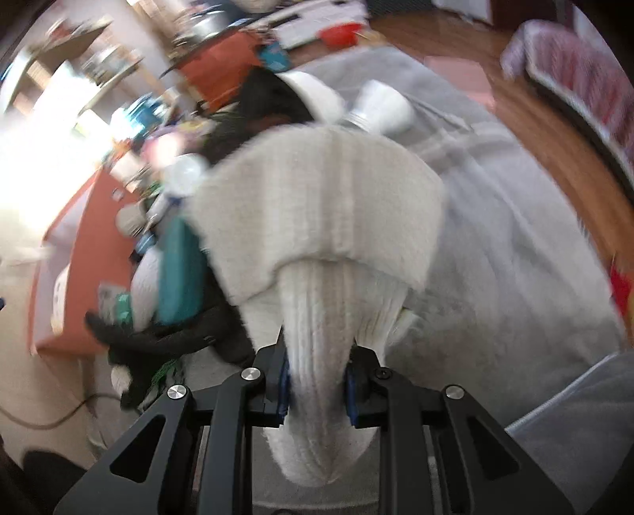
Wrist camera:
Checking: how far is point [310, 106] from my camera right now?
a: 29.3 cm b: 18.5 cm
b
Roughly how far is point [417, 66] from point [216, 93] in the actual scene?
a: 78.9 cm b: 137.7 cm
b
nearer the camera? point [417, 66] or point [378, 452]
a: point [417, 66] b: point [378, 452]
b
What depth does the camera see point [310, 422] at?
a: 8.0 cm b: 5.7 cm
a
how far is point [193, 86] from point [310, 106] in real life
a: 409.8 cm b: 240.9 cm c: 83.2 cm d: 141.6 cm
d
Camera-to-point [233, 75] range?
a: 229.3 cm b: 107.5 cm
b
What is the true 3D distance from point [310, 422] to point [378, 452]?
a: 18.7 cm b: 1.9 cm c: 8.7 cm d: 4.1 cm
c
